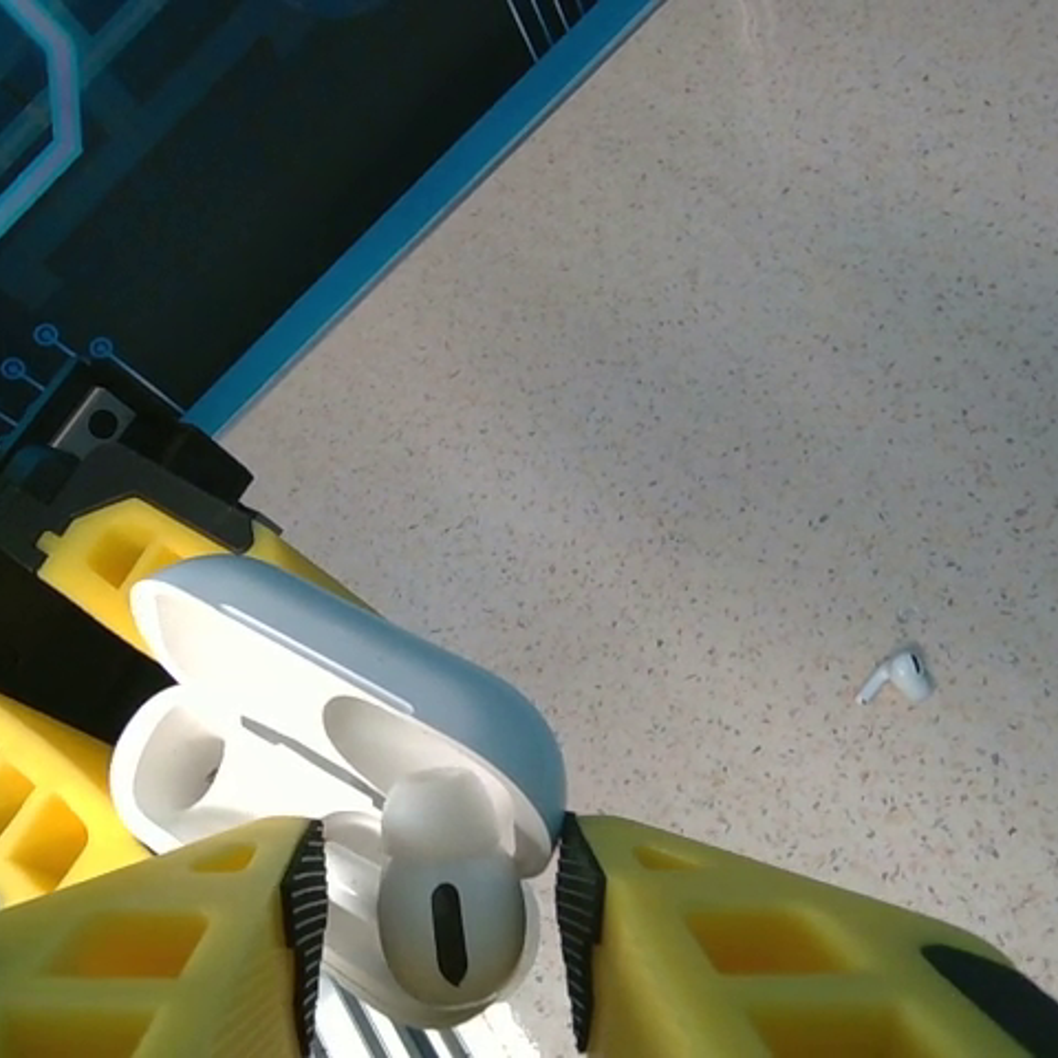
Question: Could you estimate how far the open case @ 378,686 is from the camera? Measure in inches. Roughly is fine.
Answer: Close to 4 inches.

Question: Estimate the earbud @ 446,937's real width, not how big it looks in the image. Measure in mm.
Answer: 15 millimeters or so.

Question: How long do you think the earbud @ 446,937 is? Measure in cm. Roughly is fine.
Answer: About 2 centimeters, I think.

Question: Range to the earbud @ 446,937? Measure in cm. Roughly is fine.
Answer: The earbud @ 446,937 sits about 8 centimeters away.

